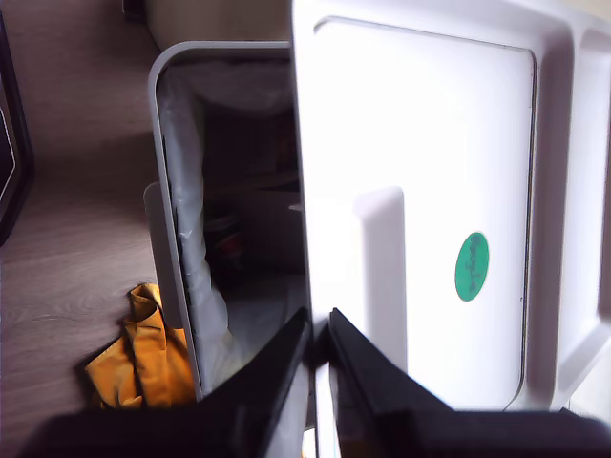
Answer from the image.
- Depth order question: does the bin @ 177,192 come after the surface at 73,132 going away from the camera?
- No.
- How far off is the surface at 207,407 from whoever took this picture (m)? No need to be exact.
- Around 0.07 m.
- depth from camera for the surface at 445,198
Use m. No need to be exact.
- I'd say 0.19 m.
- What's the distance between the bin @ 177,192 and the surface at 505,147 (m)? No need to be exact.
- The distance is about 0.18 m.
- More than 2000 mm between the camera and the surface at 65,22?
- No.
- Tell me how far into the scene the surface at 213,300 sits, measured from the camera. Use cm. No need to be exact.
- I'd say 28 cm.
